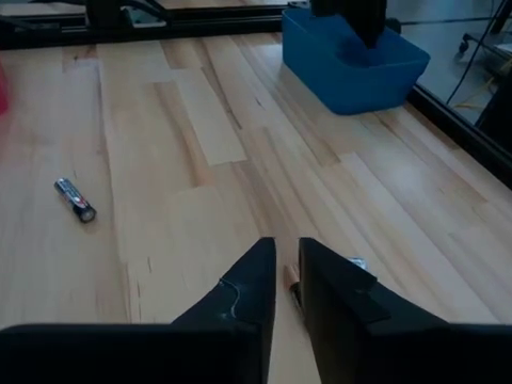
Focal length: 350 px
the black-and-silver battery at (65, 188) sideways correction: left by 17 centimeters
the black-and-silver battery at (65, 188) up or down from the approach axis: down
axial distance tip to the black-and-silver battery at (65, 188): 18 centimeters
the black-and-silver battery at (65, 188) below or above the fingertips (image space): above
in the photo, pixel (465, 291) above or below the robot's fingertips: below
